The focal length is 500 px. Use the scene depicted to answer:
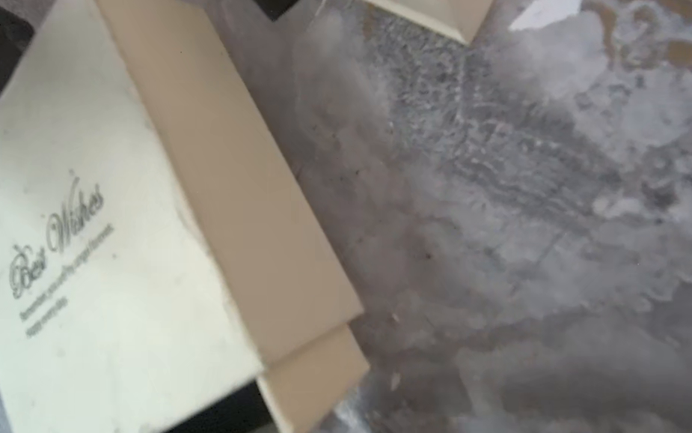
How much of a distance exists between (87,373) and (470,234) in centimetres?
8.3

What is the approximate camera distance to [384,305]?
11.6cm

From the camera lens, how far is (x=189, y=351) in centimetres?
8.7

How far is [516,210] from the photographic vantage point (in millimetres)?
106

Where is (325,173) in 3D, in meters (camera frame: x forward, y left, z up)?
(0.122, 0.006, 0.010)

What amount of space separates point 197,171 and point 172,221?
0.033ft

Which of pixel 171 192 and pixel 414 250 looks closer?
pixel 171 192

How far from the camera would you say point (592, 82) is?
0.101m

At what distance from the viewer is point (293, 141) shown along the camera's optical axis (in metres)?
0.125

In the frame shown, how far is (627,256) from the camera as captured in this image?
99 millimetres

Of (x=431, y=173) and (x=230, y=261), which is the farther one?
(x=431, y=173)

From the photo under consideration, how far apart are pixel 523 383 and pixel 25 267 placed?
11.0 centimetres

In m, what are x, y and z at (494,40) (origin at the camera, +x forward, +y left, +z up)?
(0.108, -0.030, 0.034)

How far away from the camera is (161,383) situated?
0.294ft

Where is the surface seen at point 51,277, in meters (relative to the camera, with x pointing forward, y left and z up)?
(0.104, 0.065, -0.012)

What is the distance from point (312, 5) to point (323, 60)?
0.014m

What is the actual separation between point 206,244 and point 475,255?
5.6 centimetres

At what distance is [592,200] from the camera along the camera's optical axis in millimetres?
101

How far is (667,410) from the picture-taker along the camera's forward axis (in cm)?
9.7

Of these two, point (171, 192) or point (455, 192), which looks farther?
point (455, 192)
